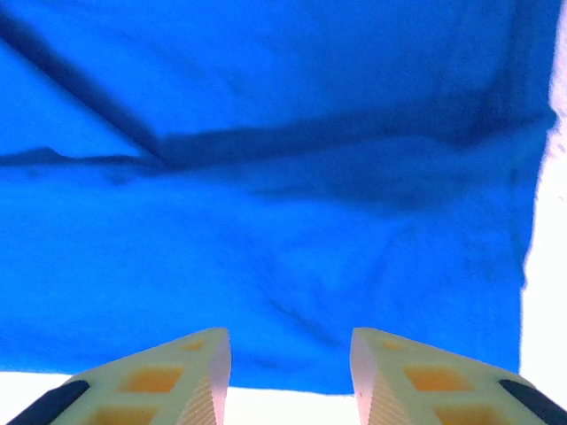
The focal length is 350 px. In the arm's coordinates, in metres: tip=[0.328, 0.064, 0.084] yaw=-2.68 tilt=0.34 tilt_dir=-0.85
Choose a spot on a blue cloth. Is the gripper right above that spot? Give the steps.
Blue cloth: pixel (290, 174)
Spot straight below the gripper: (302, 271)
Gap right in the picture: about -0.005 m
Gap up in the picture: about 0.045 m
Picture right, in the arm's axes = (cos(yaw), sin(yaw)) = (cos(-2.68), sin(-2.68)) = (-0.895, -0.445)
Picture up, in the arm's axes = (-sin(yaw), cos(yaw)) = (0.445, -0.895)
Move = gap right * picture right + gap up * picture up = -0.005 * (-0.895, -0.445) + 0.045 * (0.445, -0.895) = (0.025, -0.038) m
New position = tip + move = (0.328, 0.064) + (0.025, -0.038) = (0.353, 0.026) m
Length of the move = sqrt(0.025^2 + (-0.038)^2) = 0.045 m
Lined up (within 0.02 m)? 0.045 >= 0.02, so no
